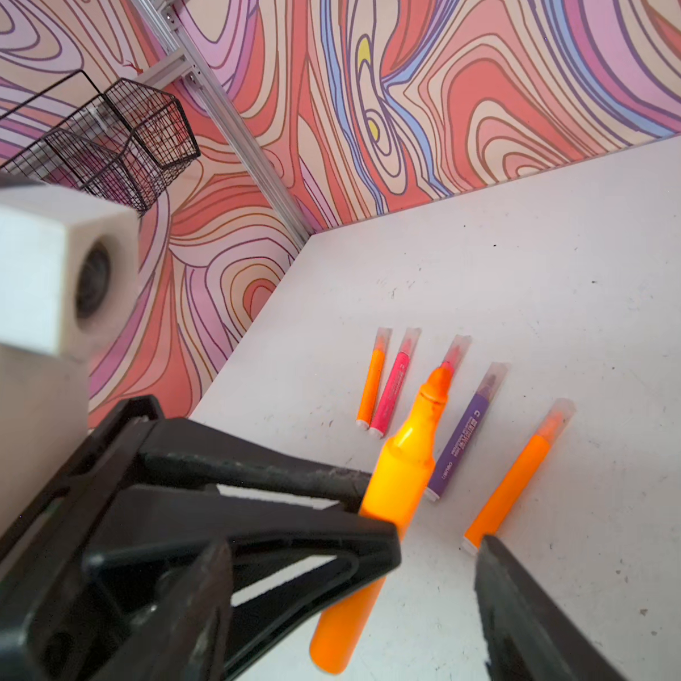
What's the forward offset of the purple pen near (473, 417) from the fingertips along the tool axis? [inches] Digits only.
9
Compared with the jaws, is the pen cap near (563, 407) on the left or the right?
right
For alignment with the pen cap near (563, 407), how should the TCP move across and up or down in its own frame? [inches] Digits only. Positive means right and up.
(7, -4)
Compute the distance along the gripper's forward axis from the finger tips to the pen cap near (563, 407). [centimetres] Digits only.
20
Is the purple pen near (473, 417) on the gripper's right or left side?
right
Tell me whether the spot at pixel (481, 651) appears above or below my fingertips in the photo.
below
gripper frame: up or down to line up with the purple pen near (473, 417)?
down
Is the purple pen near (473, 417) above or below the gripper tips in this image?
above
